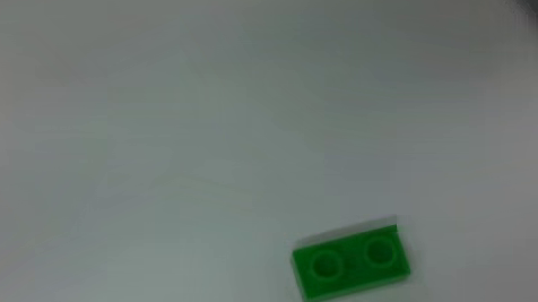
The overall length of the green block works out to 3.4 centimetres.
Width-wise, the green block comes in at 1.8 centimetres.
